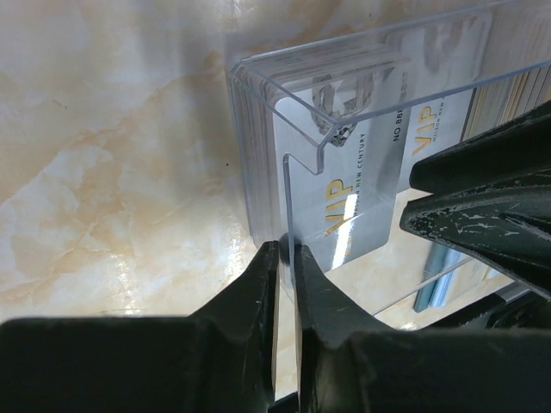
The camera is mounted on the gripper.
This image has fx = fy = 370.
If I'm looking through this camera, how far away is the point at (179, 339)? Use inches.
About 1.6in from the camera.
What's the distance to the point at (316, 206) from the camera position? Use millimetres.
It's about 140mm away.
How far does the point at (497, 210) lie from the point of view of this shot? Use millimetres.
I'd say 114mm.
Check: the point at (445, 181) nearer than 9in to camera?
yes
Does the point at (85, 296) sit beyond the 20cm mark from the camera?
no
